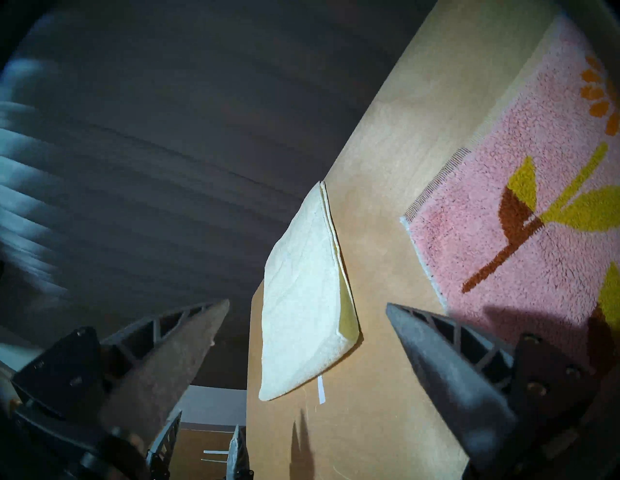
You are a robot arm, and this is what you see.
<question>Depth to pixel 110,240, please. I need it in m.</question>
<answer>About 1.218 metres.</answer>
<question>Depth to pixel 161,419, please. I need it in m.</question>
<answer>About 0.062 metres.</answer>
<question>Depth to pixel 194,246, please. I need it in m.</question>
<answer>About 1.308 metres.</answer>
